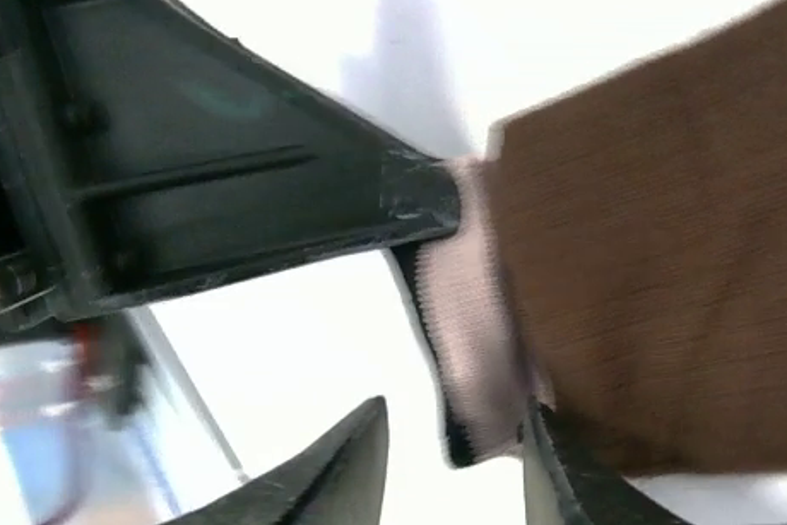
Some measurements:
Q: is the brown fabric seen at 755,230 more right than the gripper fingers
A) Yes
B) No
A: A
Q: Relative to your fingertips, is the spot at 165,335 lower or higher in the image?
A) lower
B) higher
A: B
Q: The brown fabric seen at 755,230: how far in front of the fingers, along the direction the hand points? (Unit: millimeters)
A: 10 mm
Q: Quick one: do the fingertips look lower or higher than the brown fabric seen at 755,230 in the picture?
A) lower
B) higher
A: A
